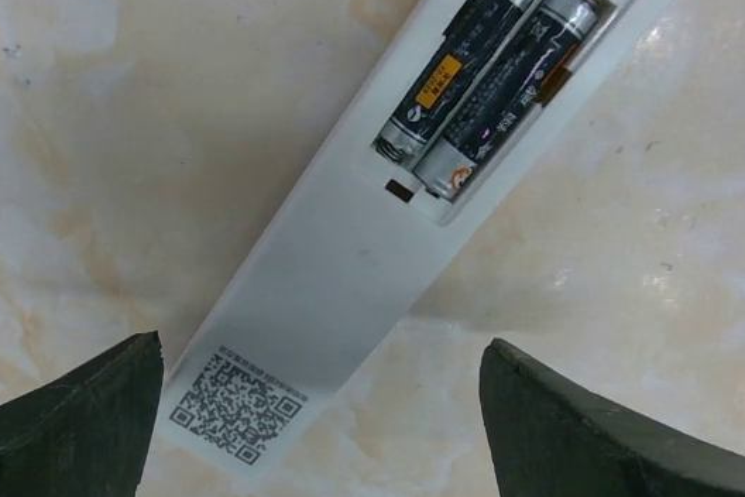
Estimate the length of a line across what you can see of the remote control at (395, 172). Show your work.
Physical size ≈ 3.7 cm
Edges: (337, 122), (470, 236)
Apparent size = √((470 − 337)² + (236 − 122)²) = 175 px
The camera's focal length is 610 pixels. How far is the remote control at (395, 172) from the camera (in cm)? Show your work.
Distance = focal length × physical size / apparent size = 610 × 3.7 / 175 = 12.9 cm
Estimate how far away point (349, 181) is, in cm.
12.8
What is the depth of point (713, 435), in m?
0.166
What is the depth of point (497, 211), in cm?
14.4
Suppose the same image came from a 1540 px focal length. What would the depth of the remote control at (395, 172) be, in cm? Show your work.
Distance = focal length × physical size / apparent size = 1540 × 3.7 / 175 = 32.6 cm
